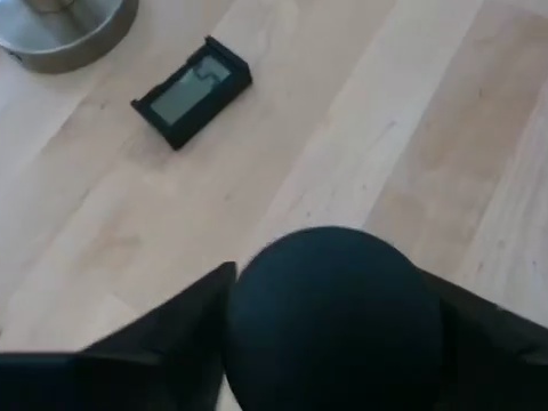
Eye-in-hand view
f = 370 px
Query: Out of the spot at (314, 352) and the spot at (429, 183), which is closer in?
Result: spot at (314, 352)
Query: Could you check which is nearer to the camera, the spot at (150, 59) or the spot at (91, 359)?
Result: spot at (91, 359)
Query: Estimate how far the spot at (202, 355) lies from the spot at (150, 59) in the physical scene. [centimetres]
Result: 21.2
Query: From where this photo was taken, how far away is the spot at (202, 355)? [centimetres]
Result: 7.4
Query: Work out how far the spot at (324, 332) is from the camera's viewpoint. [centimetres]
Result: 7.1
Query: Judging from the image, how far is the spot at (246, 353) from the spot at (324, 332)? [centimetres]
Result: 1.6
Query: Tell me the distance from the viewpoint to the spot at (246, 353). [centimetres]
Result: 7.3
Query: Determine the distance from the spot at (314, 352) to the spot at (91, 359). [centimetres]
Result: 4.3
